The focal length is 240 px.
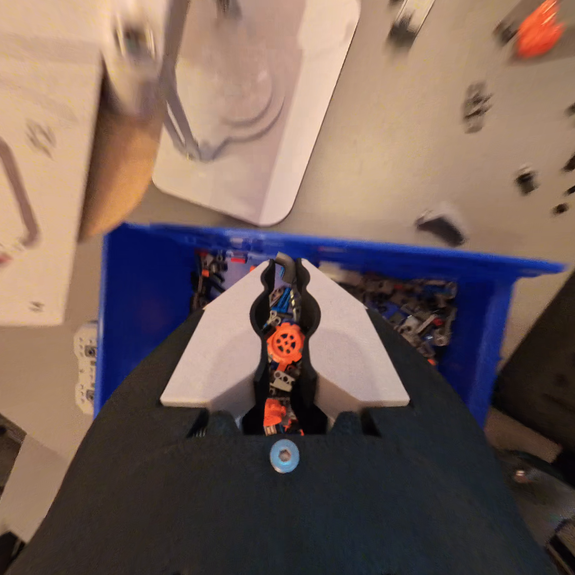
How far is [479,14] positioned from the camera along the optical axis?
8.25 inches

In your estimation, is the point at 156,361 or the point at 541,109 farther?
the point at 541,109

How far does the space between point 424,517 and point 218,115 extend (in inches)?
12.04

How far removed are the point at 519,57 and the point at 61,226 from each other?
35.1 cm

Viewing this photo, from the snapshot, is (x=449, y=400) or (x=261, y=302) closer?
(x=449, y=400)

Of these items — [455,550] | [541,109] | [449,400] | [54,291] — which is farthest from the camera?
[541,109]

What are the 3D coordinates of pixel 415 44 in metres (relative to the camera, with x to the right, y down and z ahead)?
(0.115, -0.220, 0.219)

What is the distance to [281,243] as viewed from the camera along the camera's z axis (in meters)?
0.162

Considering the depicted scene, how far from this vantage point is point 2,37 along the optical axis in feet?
0.217

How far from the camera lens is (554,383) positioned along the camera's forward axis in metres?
0.206

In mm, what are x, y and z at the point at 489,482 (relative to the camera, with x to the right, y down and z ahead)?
(40, 39, 49)

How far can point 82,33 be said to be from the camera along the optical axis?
7.3 centimetres

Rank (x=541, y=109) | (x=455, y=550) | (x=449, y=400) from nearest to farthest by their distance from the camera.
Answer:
(x=455, y=550) < (x=449, y=400) < (x=541, y=109)

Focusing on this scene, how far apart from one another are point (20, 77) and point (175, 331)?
0.287ft

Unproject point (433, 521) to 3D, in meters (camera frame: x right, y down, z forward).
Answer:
(0.025, 0.039, 0.041)

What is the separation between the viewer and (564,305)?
209 mm

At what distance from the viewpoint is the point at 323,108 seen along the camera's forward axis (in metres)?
0.233

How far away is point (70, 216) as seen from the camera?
89 millimetres

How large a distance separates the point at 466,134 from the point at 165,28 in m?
0.250

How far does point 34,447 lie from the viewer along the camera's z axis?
0.667 metres

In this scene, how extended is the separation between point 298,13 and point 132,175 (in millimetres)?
259

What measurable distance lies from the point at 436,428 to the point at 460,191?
240mm

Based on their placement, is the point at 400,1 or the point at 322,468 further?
the point at 400,1
